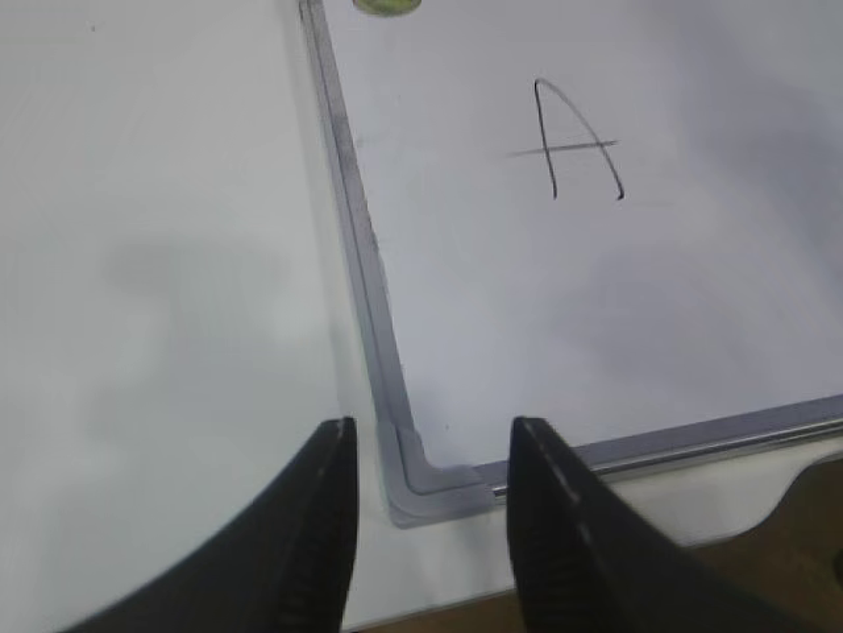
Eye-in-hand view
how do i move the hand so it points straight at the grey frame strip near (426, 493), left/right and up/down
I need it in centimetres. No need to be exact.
left 0cm, down 14cm
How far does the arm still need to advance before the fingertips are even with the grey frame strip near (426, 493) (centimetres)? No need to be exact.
17cm
